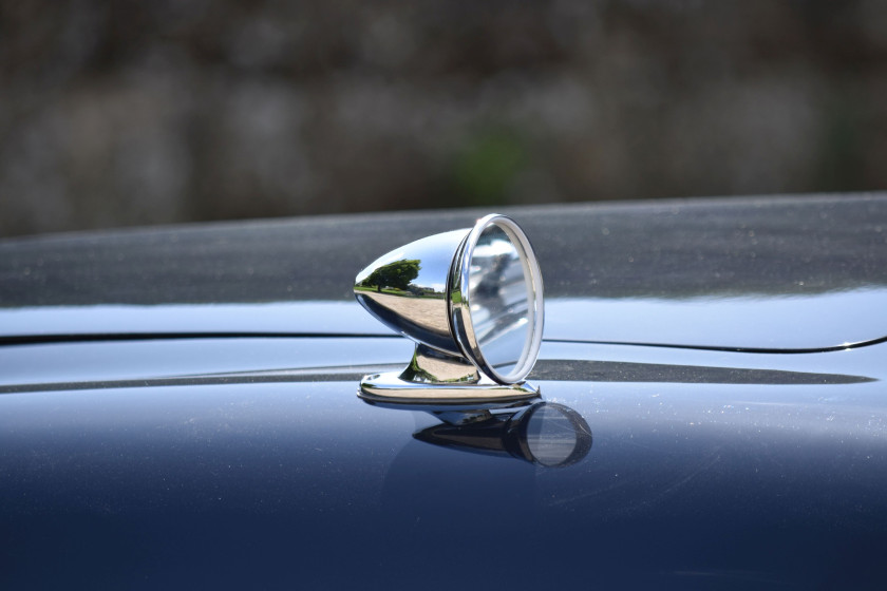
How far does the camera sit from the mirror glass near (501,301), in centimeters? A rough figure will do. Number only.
100

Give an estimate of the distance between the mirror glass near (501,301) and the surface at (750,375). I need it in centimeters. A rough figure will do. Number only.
16

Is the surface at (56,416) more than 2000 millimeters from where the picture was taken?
No.

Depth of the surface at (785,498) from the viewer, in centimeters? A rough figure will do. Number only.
89

